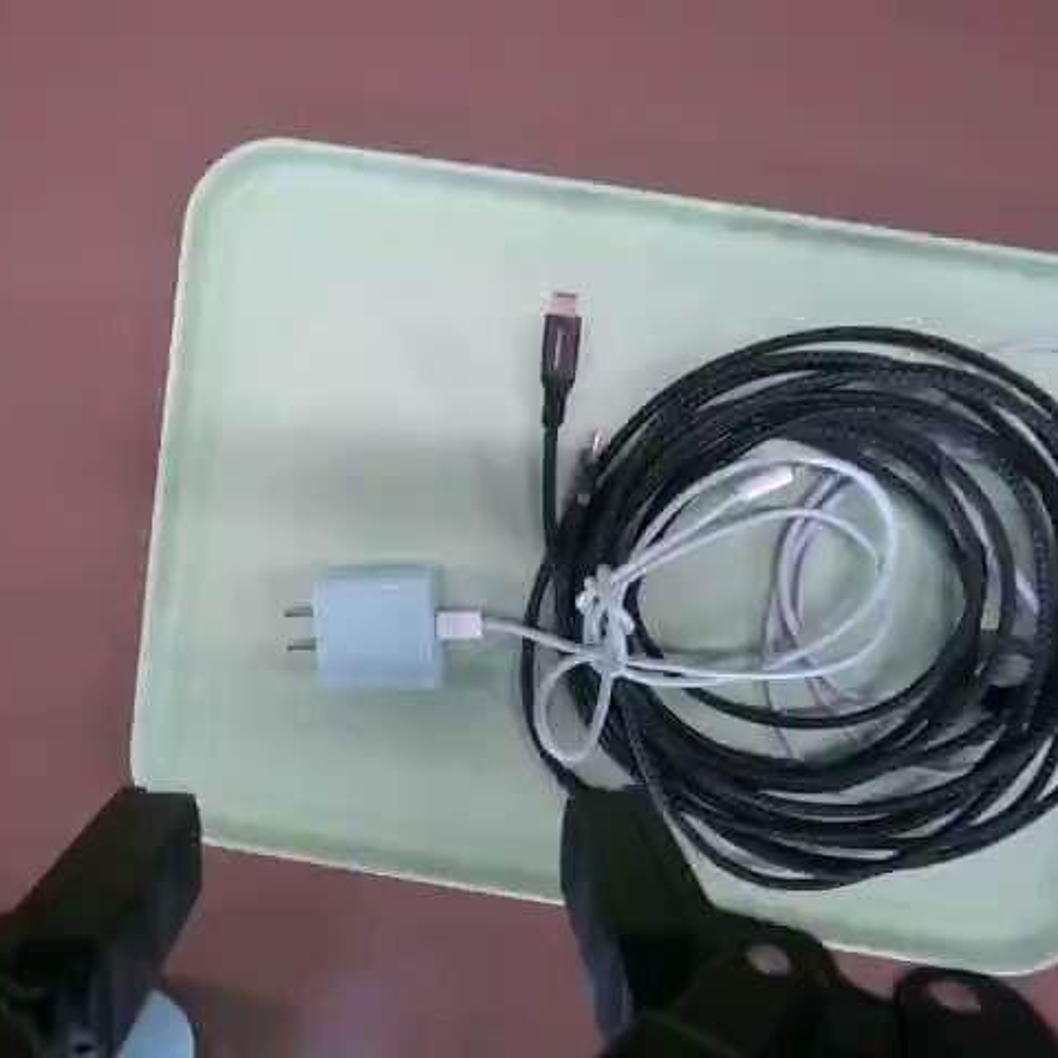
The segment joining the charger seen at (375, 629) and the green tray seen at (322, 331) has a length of 11.1 cm.
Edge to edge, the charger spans 4.7 cm.
